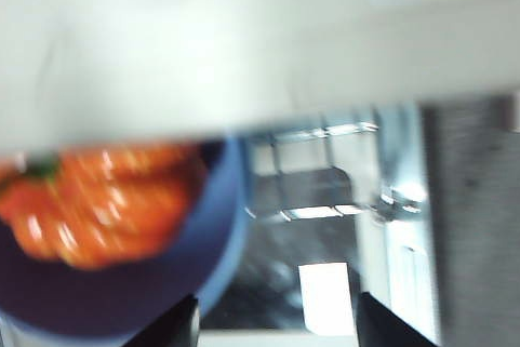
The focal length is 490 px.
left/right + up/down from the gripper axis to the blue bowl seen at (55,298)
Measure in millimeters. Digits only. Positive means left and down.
[89, 38]
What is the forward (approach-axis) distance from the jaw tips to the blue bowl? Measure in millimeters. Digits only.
64
